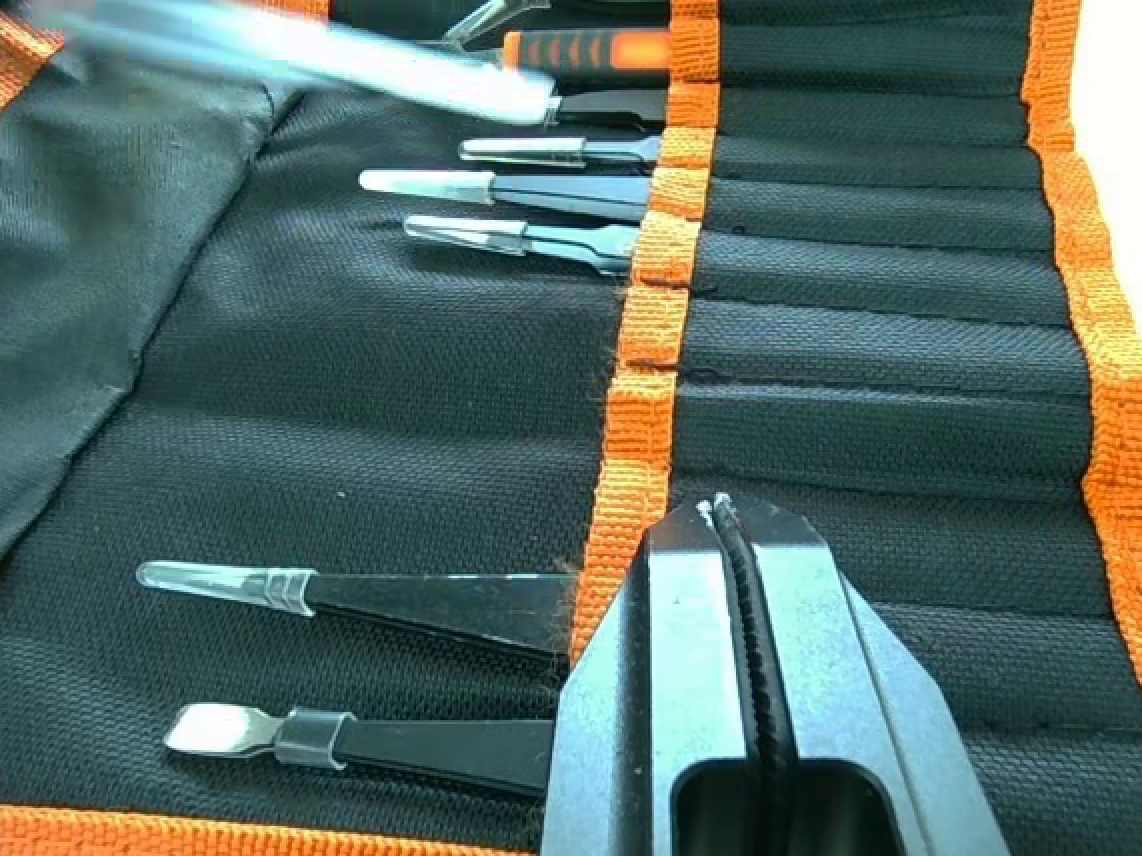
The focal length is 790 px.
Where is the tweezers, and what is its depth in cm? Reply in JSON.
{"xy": [607, 197], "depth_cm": 14.2}
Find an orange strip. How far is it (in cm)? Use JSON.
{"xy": [629, 491], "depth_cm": 10.9}
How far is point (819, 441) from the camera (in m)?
0.111
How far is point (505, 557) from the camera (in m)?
0.108
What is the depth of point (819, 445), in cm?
11.1
